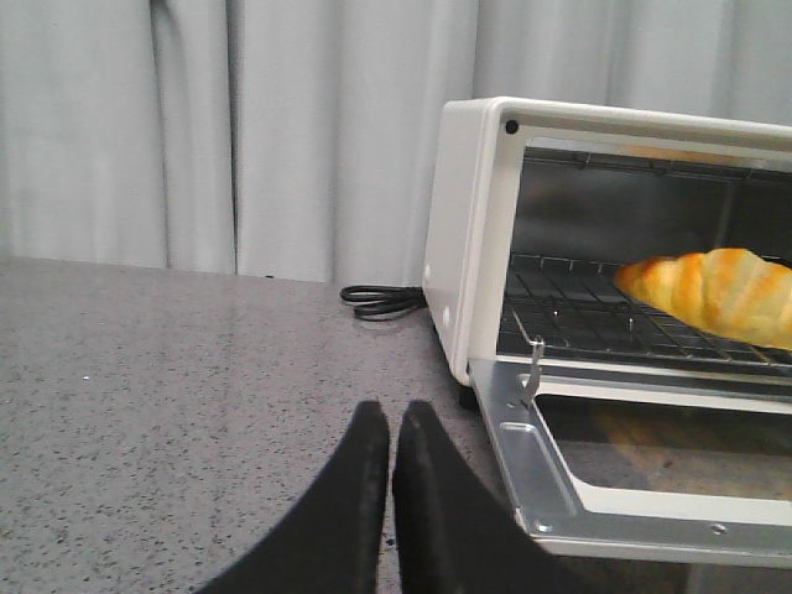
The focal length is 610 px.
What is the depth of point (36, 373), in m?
0.406
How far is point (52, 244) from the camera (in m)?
0.655
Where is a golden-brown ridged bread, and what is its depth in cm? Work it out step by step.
Position in the image: (724, 291)
Edges: (699, 328), (719, 249)
Apparent size = √((719 - 699)² + (328 - 249)²) = 81 px
Actual size ≈ 5.1 cm
Distance from the camera = focal length · actual size / apparent size = 610 · 5.1 / 81 = 38.4 cm
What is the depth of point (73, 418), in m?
0.357
